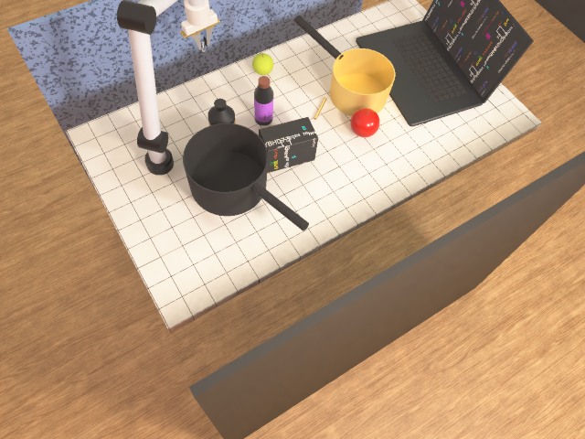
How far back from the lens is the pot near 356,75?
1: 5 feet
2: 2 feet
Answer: 1: 5 feet
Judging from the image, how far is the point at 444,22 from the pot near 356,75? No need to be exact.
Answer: 1 foot
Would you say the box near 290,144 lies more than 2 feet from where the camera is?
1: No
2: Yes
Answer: 2: Yes
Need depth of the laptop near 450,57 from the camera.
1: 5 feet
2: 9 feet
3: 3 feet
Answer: 1: 5 feet
